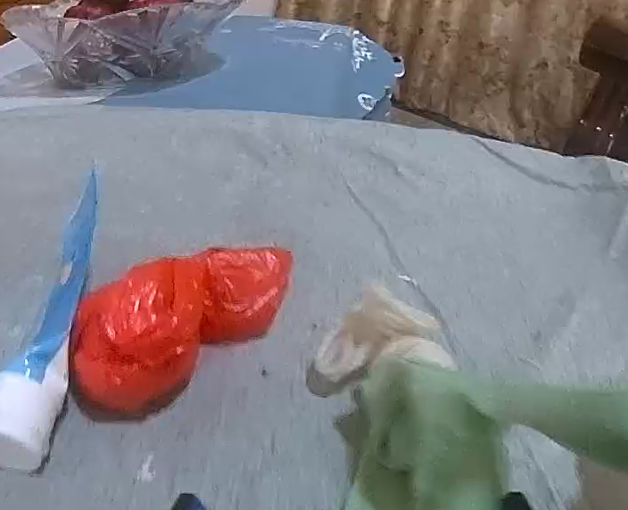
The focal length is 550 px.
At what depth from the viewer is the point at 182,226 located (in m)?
0.287

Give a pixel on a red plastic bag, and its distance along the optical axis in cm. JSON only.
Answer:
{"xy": [169, 329], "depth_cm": 17.3}

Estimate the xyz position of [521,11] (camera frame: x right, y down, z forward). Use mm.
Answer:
(741, -955, 1821)

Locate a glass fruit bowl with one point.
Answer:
[125,25]

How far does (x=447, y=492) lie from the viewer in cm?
12.7

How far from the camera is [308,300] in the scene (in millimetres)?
242

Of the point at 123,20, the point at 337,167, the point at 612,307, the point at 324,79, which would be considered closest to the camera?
the point at 612,307

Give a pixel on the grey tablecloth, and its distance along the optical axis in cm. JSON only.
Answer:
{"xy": [437, 213], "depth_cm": 31.2}

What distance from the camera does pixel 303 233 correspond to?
28.8cm

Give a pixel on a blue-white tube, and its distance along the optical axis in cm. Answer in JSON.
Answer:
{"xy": [53, 339], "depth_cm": 17.2}

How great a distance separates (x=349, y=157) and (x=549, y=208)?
132 mm

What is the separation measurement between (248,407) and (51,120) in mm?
330

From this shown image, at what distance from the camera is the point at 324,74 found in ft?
2.008

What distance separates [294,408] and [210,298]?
0.050m

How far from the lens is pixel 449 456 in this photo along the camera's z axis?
0.134 meters

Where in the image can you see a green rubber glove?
[420,489]

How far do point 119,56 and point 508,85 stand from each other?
1811 millimetres

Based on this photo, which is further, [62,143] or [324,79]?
[324,79]

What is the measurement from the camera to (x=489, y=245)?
293 millimetres

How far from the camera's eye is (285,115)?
38.6 cm

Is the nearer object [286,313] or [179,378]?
[179,378]

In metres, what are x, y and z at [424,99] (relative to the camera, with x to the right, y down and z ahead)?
(0.441, -0.660, 2.192)
